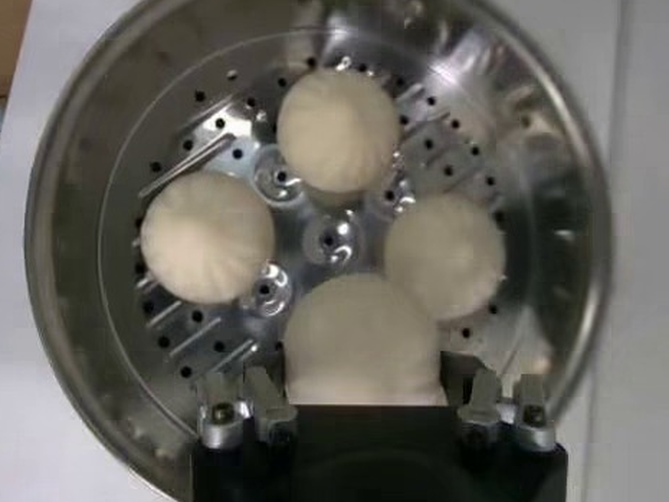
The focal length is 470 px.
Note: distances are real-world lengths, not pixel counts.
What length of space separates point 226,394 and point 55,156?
157 mm

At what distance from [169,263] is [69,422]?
26.2cm

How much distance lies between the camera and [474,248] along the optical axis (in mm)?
264

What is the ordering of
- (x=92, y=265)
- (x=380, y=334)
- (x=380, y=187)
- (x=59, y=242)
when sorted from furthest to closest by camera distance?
1. (x=380, y=187)
2. (x=92, y=265)
3. (x=59, y=242)
4. (x=380, y=334)

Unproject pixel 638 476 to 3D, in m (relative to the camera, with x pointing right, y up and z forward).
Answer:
(0.298, -0.221, 0.454)

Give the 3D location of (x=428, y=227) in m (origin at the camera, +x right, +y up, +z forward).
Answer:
(0.054, 0.013, 0.272)

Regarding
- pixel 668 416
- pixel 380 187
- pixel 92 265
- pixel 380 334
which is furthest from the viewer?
pixel 668 416

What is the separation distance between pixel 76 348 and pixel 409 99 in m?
0.25

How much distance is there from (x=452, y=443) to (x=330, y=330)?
8.7 cm

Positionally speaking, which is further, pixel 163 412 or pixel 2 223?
pixel 2 223

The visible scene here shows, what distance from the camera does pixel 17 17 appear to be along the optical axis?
3.802 feet

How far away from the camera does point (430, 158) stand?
12.52 inches

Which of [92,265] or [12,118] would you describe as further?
[12,118]

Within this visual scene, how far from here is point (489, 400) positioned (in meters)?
0.16

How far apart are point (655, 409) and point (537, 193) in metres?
0.33

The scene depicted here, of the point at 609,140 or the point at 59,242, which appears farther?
the point at 609,140

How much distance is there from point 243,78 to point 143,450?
0.747ft

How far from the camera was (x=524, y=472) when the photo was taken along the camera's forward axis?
0.438 ft

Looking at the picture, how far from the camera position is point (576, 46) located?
509mm

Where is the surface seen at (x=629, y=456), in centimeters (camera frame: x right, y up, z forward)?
(29.0, -20.2, 45.6)

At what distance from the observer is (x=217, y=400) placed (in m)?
0.15

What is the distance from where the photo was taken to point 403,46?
31.4cm

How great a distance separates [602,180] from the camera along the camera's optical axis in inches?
9.76
